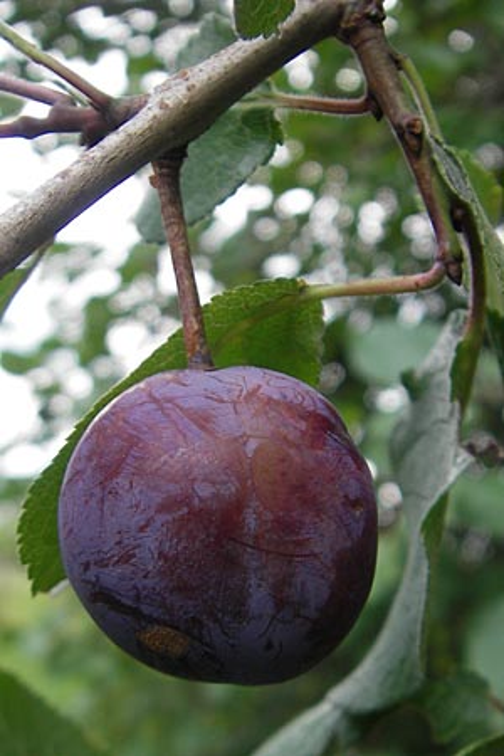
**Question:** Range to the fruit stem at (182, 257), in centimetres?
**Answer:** 20.7 cm

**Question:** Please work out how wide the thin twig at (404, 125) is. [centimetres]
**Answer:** 0.4 cm

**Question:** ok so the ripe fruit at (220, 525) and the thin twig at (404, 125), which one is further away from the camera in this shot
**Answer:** the thin twig

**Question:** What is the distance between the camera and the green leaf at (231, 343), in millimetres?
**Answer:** 239 mm

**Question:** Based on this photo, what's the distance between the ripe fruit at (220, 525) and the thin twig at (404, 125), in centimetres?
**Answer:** 6.3 cm

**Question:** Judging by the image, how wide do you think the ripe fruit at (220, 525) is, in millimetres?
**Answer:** 36 mm

